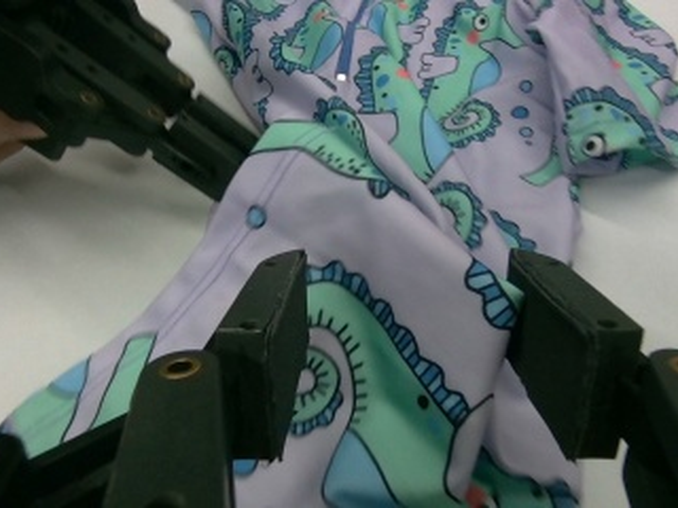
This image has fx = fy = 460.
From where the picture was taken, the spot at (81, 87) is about 16.2 cm away.
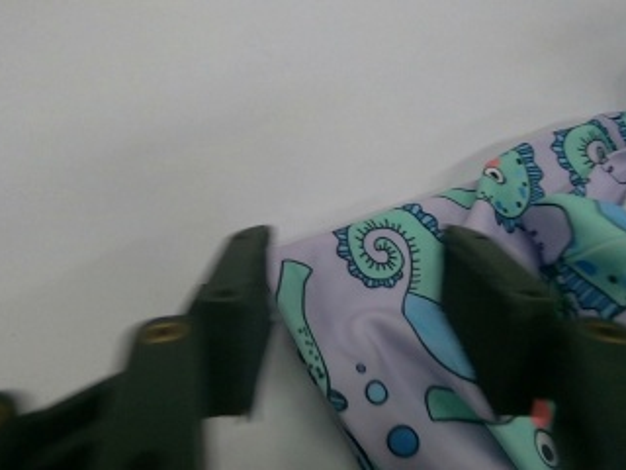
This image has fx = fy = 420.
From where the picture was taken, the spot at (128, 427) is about 5.0 cm away.
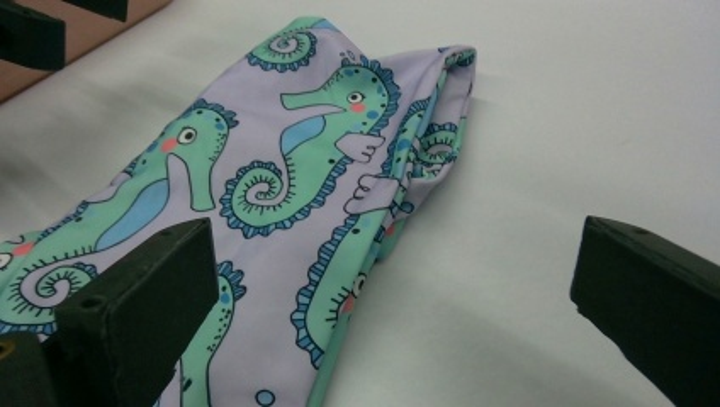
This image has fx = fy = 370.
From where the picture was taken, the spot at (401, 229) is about 16.2 cm away.
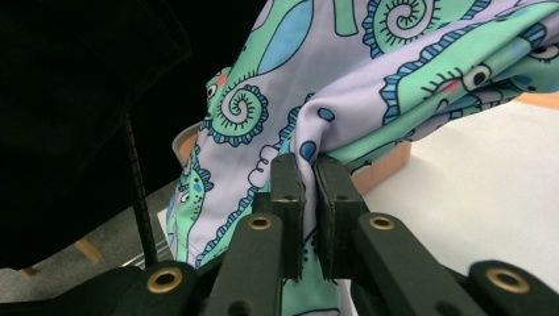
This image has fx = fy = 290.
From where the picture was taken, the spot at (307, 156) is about 9.8 cm away.
